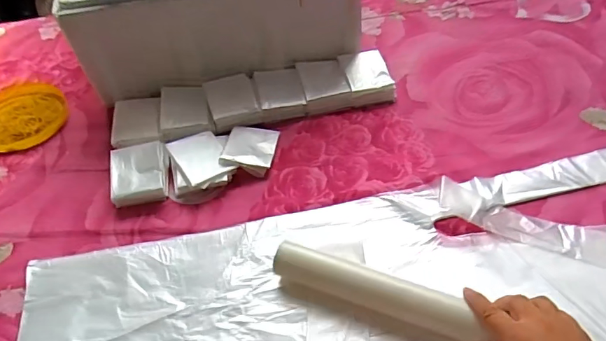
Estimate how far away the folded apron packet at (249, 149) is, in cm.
62.5
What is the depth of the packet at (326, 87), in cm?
68.7
